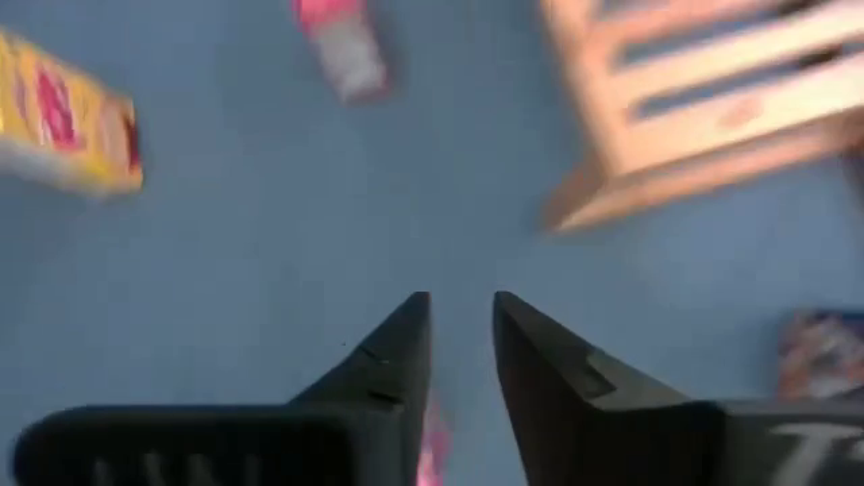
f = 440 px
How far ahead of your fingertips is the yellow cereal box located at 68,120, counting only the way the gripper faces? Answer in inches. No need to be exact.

9 in more.

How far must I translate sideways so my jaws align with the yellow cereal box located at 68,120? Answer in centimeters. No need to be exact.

For the yellow cereal box located at 68,120: 26 cm left.

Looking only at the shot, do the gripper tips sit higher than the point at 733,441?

Yes.

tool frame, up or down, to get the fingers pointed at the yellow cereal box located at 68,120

In the gripper frame, the vertical direction toward the yellow cereal box located at 68,120 is up.

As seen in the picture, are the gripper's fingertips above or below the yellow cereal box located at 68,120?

In the picture, the gripper's fingertips are below the yellow cereal box located at 68,120.

